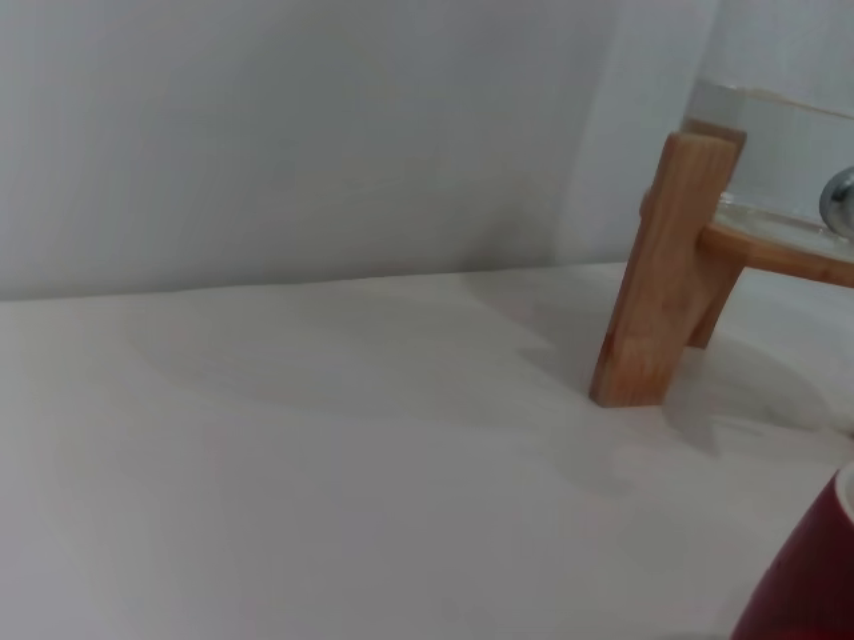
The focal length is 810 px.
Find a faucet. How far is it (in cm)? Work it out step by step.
Pixel: (841, 200)
Edge pixels: (836, 175), (836, 234)
Size in pixels = 234 - 175 = 59 px
Physical size ≈ 2.6 cm
Depth = focal length · physical size / size in pixels = 810 · 2.6 / 59 = 35.7 cm
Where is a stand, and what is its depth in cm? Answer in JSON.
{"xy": [661, 280], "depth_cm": 40.3}
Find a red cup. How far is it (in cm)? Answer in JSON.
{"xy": [807, 580], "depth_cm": 20.4}
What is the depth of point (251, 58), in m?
0.439
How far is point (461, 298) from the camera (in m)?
0.540
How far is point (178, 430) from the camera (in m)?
0.330
